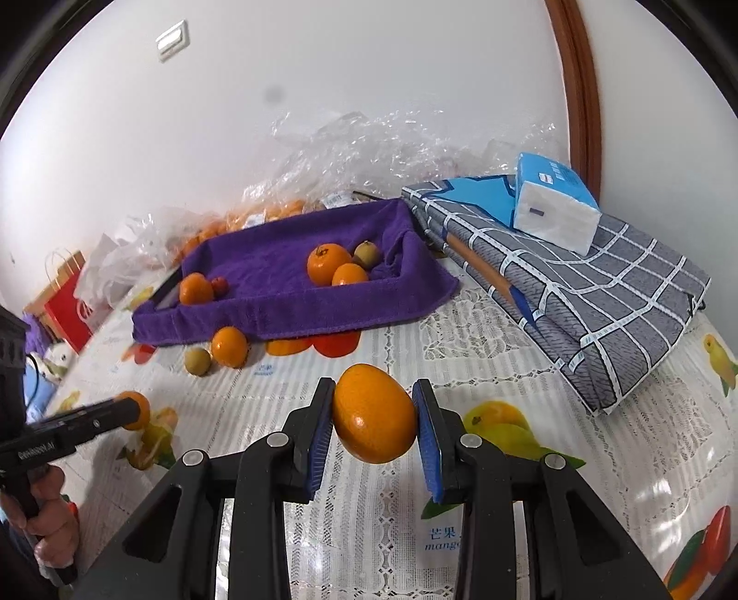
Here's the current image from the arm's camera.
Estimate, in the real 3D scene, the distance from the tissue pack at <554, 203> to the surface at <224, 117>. about 591 mm
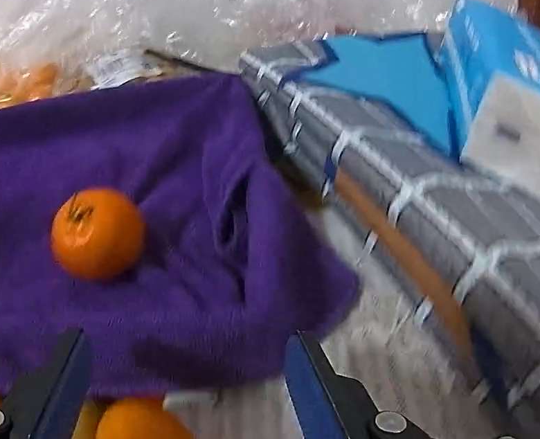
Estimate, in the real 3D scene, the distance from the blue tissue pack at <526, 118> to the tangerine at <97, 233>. about 211 mm
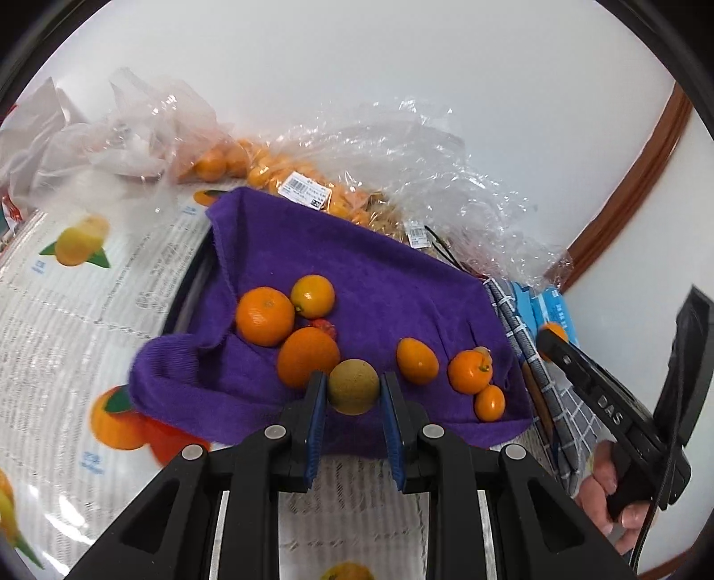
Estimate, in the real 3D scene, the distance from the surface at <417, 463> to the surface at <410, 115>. about 422 mm
